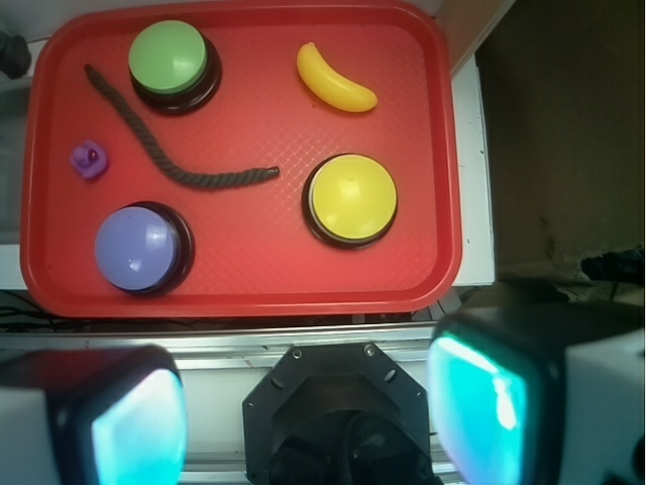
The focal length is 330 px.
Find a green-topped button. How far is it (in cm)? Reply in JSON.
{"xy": [175, 64], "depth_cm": 28.1}
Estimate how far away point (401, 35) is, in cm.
32.4
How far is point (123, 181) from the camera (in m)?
0.309
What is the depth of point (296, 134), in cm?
31.6
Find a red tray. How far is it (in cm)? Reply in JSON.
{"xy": [252, 278], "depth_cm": 30.5}
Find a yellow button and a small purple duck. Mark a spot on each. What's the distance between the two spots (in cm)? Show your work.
Yellow button: at (350, 199), depth ≈ 28.2 cm
Small purple duck: at (89, 159), depth ≈ 29.8 cm
Gap across the image ≈ 24.2 cm
Depth gap = 29.8 - 28.2 = 1.6 cm
Total distance = √(gap across the image² + depth gap²) = √(24.2² + 1.6²) = 24.3 cm
